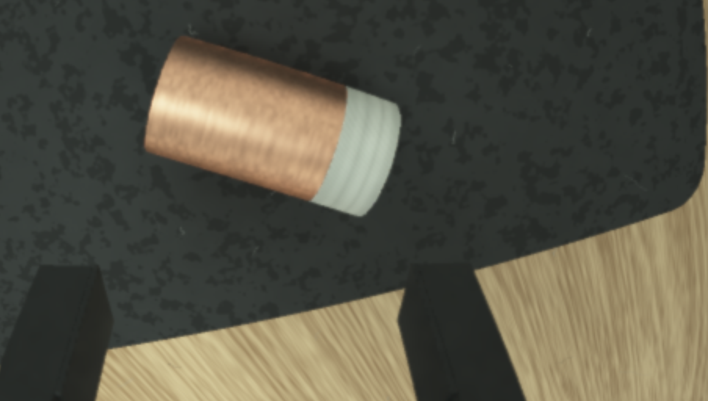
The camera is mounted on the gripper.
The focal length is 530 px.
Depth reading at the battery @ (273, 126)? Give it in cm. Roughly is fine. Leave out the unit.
13
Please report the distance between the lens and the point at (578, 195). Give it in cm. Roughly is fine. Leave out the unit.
18
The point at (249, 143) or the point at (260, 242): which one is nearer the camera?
point at (249, 143)
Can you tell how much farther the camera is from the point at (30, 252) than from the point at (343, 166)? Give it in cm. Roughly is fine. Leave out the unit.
4
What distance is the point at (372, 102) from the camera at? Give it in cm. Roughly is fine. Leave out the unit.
14
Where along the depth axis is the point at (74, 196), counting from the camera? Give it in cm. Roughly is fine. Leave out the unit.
16
